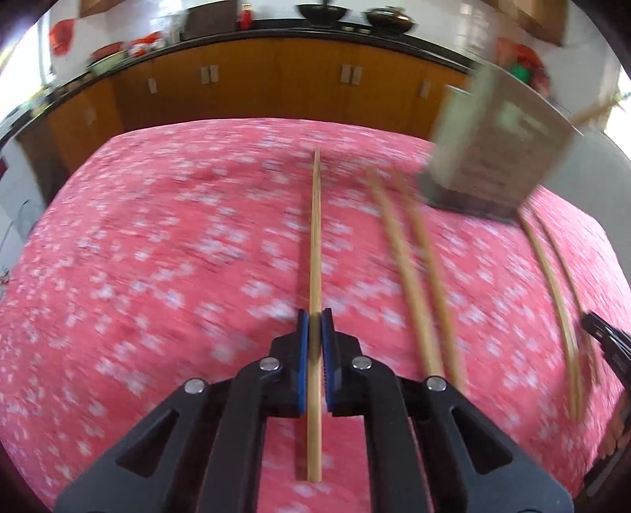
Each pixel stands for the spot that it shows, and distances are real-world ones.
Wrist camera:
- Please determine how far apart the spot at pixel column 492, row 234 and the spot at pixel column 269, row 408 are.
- 0.232 m
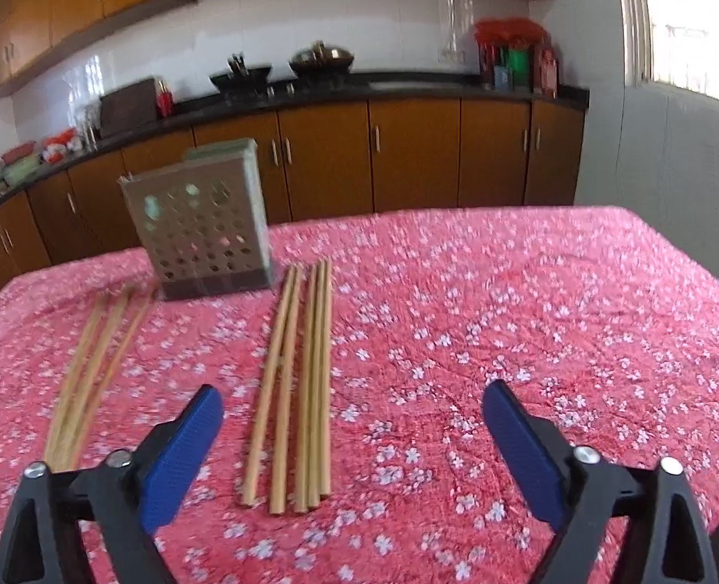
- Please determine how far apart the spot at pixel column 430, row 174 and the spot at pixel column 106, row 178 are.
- 1.529 m
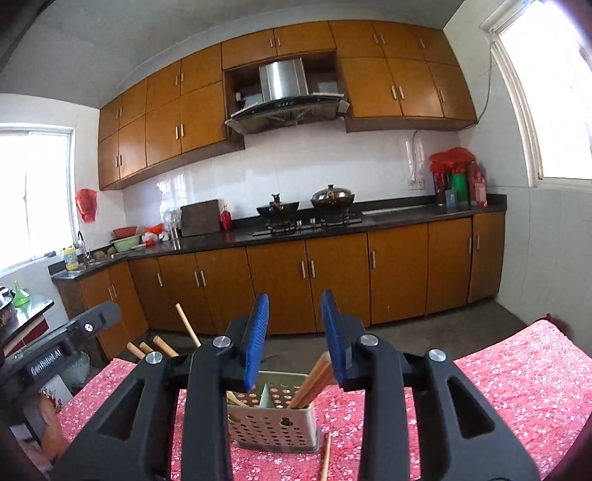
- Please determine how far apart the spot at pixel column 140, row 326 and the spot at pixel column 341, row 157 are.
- 2.267 m
